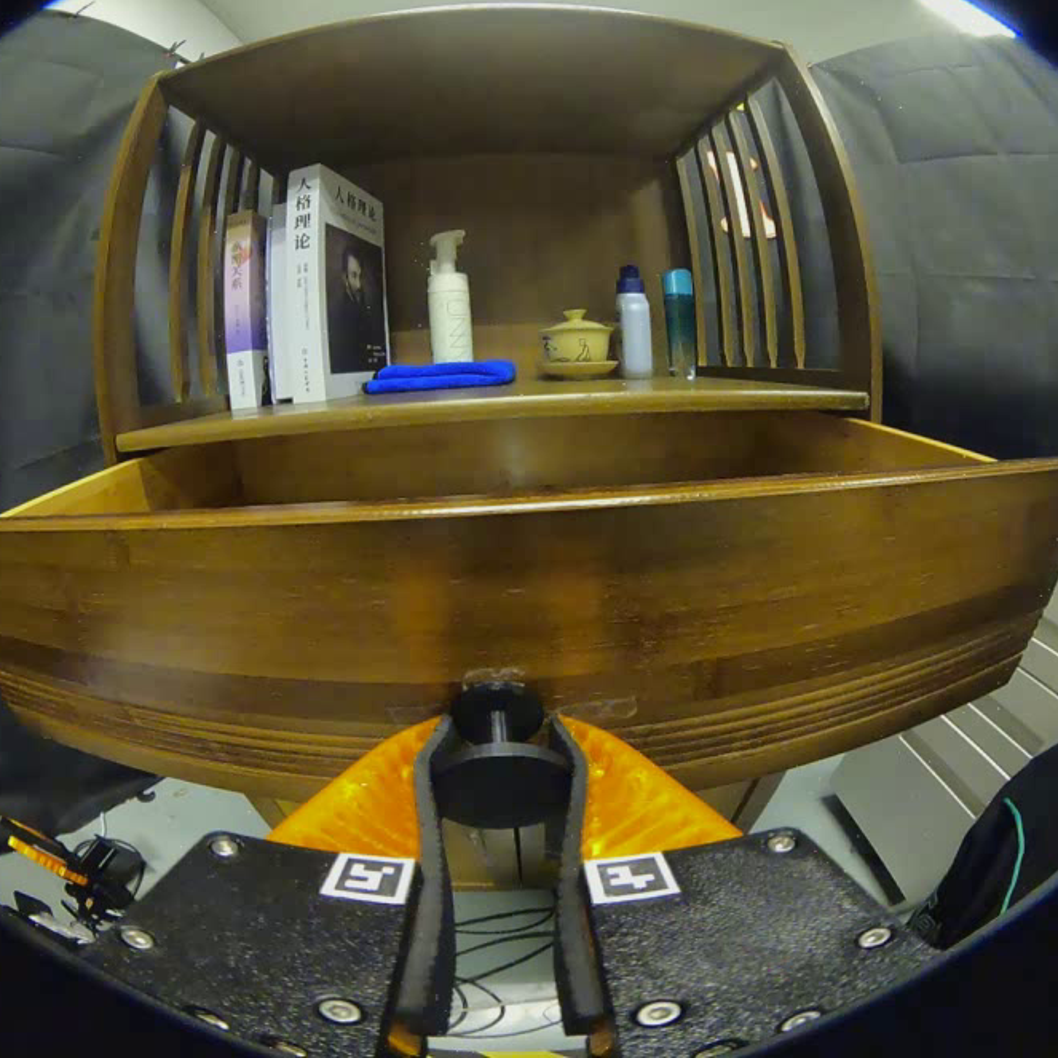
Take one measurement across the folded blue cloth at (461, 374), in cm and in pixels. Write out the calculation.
Physical size ~ 14.2 cm
Edge pixels: (368, 380), (513, 372)
Apparent size = sqrt((513 - 368)**2 + (380 - 372)**2) = 145 px
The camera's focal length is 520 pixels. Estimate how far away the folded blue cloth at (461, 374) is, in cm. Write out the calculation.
Depth = focal length * physical size / apparent size = 520 * 14.2 / 145 = 50.9 cm
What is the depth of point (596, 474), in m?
0.433
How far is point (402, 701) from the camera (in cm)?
14.5
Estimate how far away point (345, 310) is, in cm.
45.6
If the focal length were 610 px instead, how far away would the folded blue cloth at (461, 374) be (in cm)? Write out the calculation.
Depth = focal length * physical size / apparent size = 610 * 14.2 / 145 = 59.7 cm
